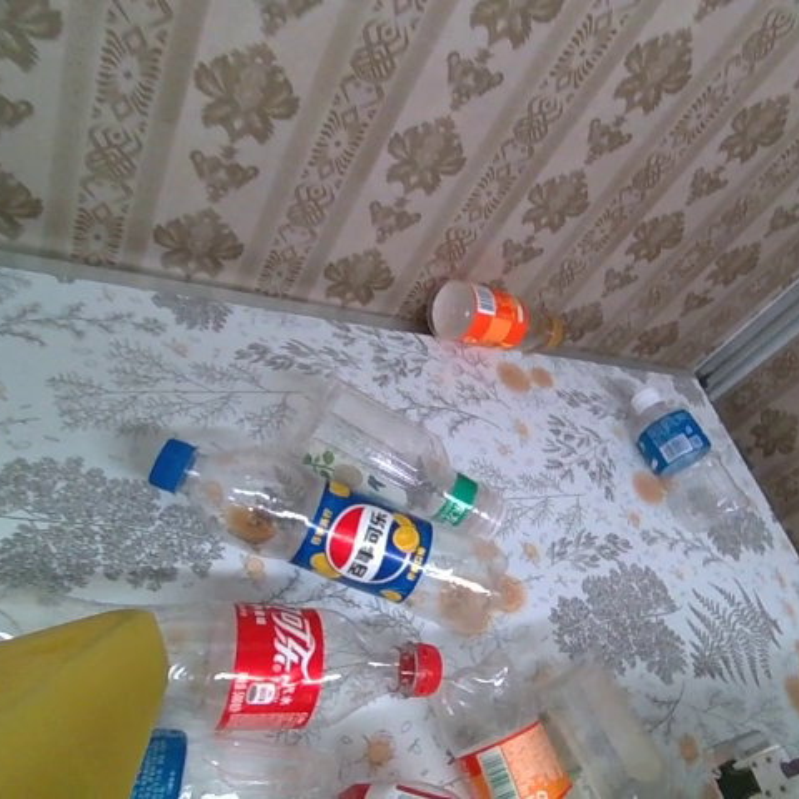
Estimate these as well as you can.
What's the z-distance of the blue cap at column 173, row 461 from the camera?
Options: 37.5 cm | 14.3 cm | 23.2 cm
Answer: 37.5 cm
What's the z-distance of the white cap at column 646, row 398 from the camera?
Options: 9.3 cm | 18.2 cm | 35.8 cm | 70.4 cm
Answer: 70.4 cm
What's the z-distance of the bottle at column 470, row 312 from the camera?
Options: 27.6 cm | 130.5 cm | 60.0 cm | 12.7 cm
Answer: 60.0 cm
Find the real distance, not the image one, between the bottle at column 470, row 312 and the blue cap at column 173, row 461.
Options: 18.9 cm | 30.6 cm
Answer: 30.6 cm
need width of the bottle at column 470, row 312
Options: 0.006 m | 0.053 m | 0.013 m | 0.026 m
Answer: 0.053 m
